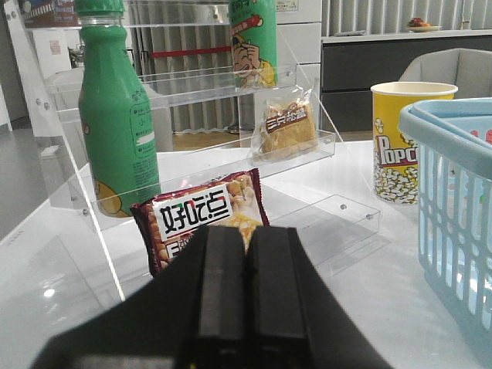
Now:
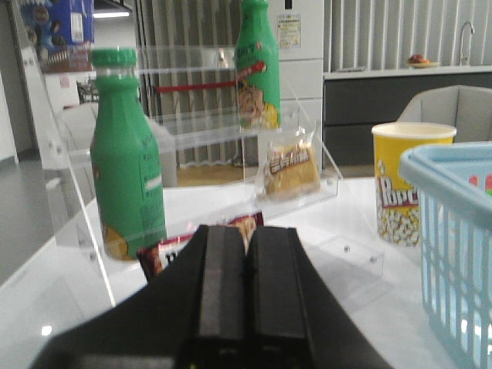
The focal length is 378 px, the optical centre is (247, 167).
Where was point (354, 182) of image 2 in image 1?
[352, 143]
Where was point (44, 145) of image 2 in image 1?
[32, 103]
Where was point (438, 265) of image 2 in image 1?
[436, 219]
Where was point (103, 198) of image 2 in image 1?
[94, 153]
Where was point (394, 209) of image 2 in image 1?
[391, 168]
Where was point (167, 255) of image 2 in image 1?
[162, 208]
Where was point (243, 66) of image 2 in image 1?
[238, 20]
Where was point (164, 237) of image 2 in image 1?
[159, 193]
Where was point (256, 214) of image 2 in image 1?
[251, 170]
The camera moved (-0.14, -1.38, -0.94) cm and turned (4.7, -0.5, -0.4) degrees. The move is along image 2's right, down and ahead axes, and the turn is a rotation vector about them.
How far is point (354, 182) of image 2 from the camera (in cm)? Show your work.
In image 1: (352, 143)
Lens distortion: small
With the camera's turn undone = (352, 143) rotated by (-4.7, 0.5, 0.4) degrees = (355, 175)
Parallax in y = 175 - 182 = -7 px, too small to triangulate
Depth by eye ~ 92.5 cm
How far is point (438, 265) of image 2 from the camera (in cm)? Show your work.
In image 1: (436, 219)
Lens distortion: small
With the camera's turn undone = (436, 219) rotated by (-4.7, 0.5, 0.4) degrees = (443, 253)
Parallax in y = 253 - 265 = -12 px
Pixels from centre = 253 - 167 = 86 px
Depth = (focal length * move down - pixels from centre * move ahead) / parallax = (378 * (-1.38) - 86 * (-0.94)) / (-12) = (-521.64 - (-80.84)) / (-12) = -440.8 / (-12) = 36.7 cm
